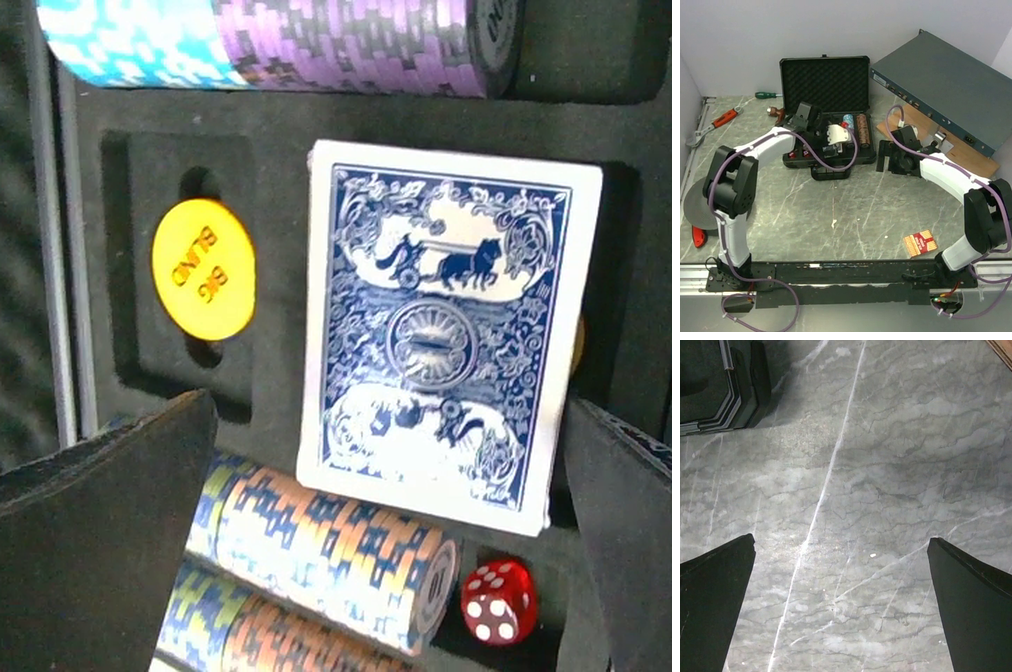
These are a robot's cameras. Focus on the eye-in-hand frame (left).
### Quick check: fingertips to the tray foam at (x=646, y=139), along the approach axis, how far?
3.3 centimetres.

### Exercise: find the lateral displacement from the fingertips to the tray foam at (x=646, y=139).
Right: 5.5 centimetres.

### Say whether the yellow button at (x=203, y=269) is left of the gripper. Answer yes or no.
Yes.

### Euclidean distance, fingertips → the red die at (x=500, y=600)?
7.2 centimetres.

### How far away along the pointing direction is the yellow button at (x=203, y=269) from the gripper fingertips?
6.9 centimetres.

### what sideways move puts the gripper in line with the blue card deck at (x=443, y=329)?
Right: 1.3 centimetres.

